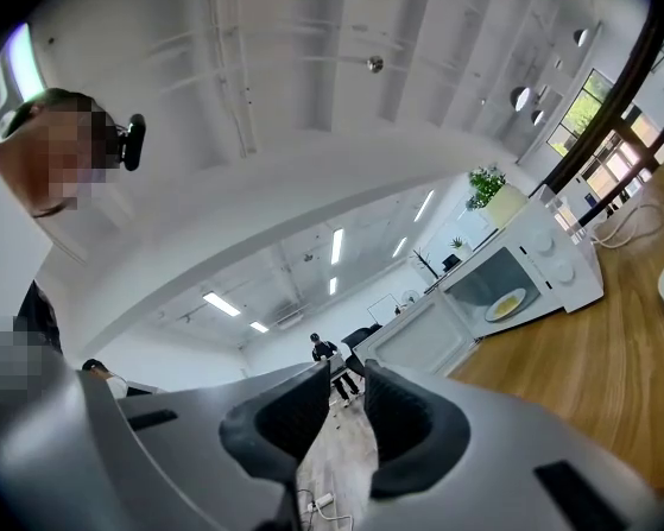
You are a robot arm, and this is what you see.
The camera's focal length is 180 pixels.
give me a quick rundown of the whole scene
Tilted wide-angle view past a gripper with two dark jaws in a bright white room with strip lights on the ceiling. On the right, a white microwave with its door open sits on a wooden surface, with a dish inside and a plant on top. There are people around, one close on the left with a blurred face and others farther back.

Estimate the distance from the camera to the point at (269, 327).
~5.34 meters

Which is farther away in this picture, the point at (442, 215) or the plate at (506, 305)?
The point at (442, 215)

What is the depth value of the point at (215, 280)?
~3.14 meters

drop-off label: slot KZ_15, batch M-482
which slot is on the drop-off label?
The label says slot KZ_15.

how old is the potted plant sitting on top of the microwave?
can't tell from a photo

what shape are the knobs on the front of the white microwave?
round

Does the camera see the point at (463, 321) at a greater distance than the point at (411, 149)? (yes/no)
No

